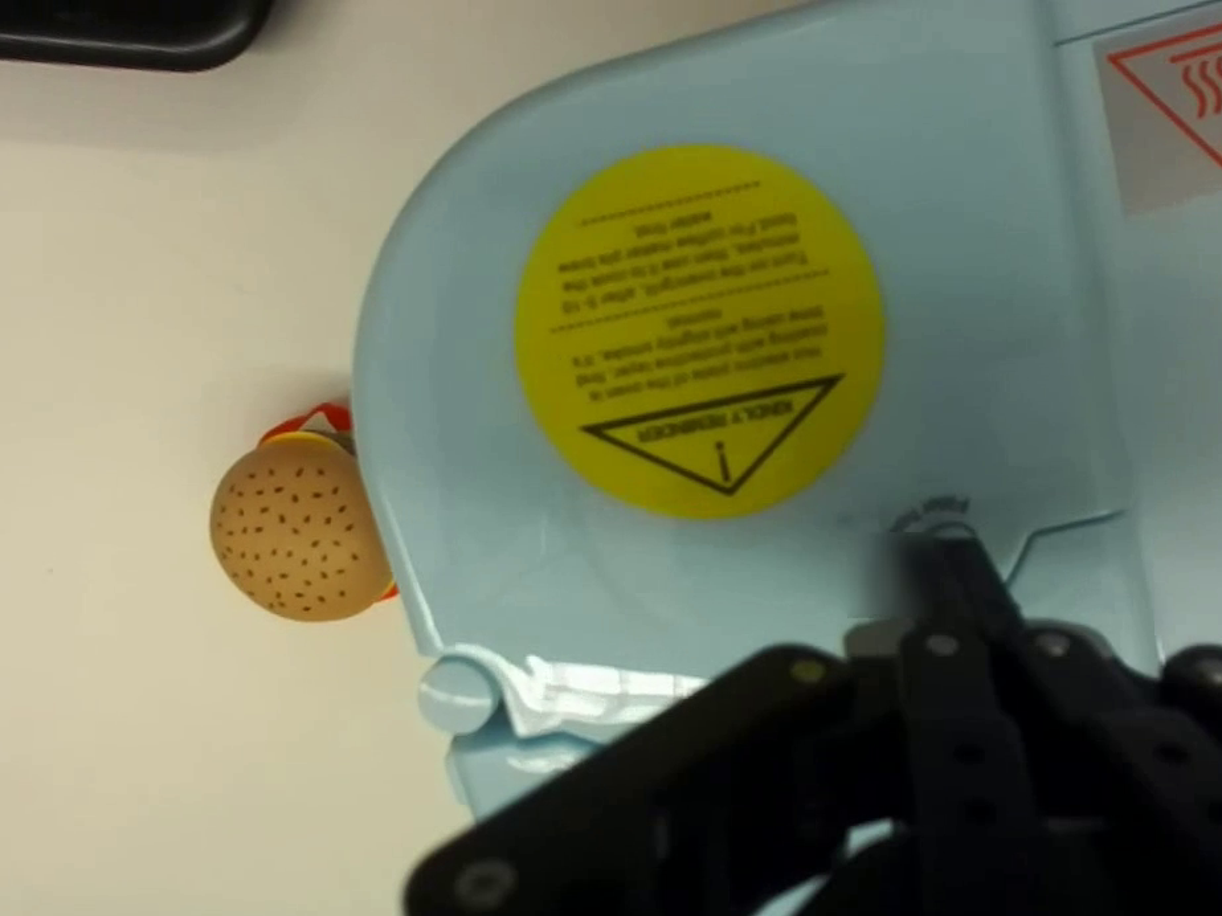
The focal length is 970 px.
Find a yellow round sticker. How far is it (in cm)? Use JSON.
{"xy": [699, 331], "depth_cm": 16.9}
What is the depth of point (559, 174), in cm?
16.6
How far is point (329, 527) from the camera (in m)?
0.333
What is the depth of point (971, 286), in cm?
16.6
